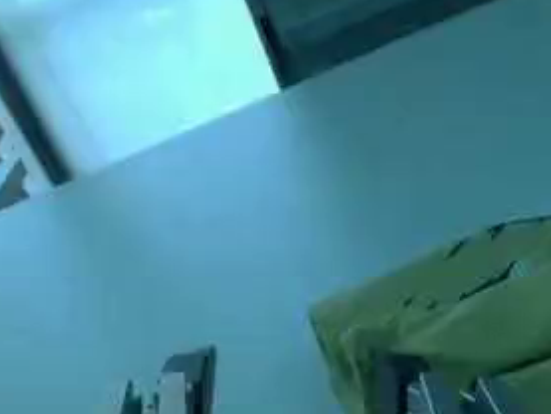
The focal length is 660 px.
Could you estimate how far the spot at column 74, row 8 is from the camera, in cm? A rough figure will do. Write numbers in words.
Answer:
one hundred sixty-three centimetres
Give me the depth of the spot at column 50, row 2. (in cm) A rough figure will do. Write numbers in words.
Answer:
one hundred sixty-two centimetres
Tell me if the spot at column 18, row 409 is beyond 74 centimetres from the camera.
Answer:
no
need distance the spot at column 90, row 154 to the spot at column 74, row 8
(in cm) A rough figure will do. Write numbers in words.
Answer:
thirty-eight centimetres
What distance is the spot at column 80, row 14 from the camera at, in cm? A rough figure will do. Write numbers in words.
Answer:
one hundred sixty-three centimetres
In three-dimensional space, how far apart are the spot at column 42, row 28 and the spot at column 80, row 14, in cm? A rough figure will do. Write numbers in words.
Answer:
eleven centimetres
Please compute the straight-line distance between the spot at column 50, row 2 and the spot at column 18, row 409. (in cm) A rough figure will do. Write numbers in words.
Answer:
one hundred forty-nine centimetres
